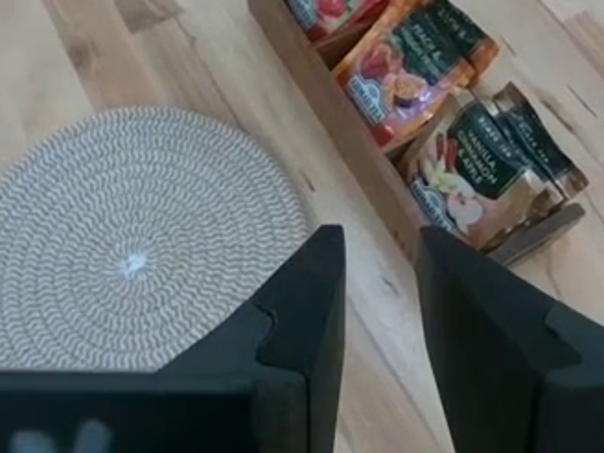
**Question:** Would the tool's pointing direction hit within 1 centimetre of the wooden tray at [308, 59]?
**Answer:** No.

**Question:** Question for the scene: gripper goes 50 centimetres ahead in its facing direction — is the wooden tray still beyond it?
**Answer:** No.

